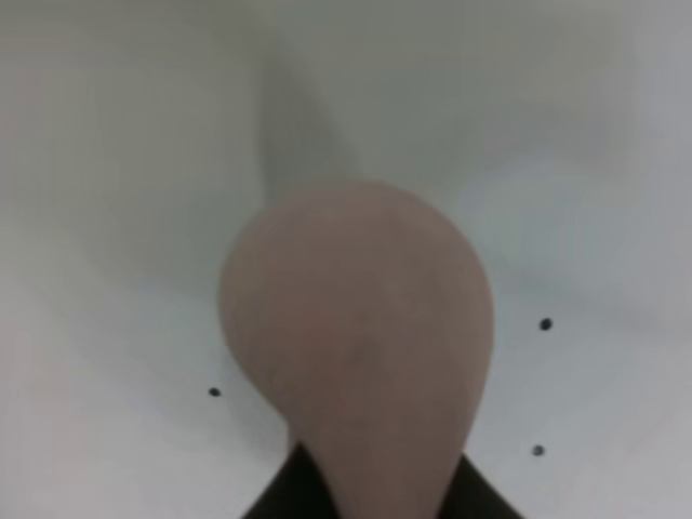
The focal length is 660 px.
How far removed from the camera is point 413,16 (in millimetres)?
124

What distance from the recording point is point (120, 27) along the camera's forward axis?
12.1 cm

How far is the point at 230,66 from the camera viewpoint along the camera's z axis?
0.126m

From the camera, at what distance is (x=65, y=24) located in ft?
0.393

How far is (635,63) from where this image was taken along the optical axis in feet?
0.412

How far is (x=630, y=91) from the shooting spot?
0.419ft

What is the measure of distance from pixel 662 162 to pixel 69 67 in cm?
11.6

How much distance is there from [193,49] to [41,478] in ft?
0.346

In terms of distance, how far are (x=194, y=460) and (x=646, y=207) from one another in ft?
0.381

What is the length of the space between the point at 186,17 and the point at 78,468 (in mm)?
105

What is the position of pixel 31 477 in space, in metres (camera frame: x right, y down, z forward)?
(-0.074, 0.051, 0.156)

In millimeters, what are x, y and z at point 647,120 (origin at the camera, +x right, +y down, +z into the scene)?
(58, -27, 130)

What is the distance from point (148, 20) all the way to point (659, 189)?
105mm

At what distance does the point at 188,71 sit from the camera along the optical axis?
0.125m

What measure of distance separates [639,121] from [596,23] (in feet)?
0.070

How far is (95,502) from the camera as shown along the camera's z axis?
15.9cm

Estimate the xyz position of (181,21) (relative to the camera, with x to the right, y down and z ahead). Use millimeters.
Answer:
(-30, -44, 121)

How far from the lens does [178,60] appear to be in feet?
0.407
